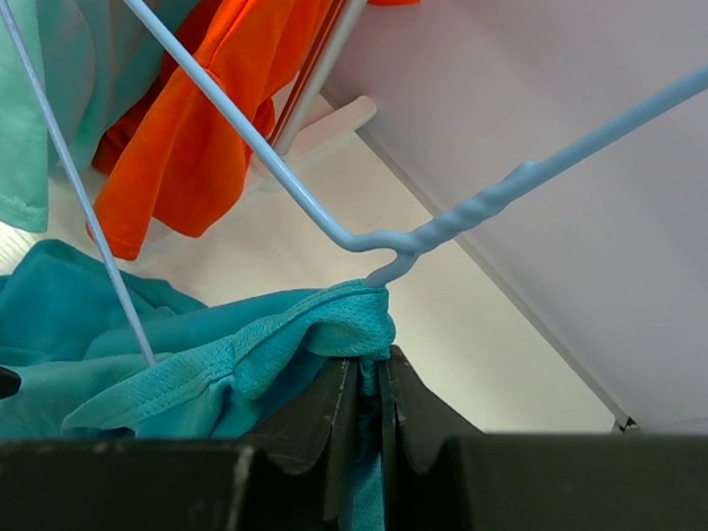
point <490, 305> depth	68.2 centimeters
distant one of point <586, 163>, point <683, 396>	point <683, 396>
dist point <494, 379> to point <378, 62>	42.2 centimeters
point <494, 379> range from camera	63.5 centimeters
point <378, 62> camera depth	65.7 centimeters
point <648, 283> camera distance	60.3 centimeters
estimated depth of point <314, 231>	59.8 centimeters
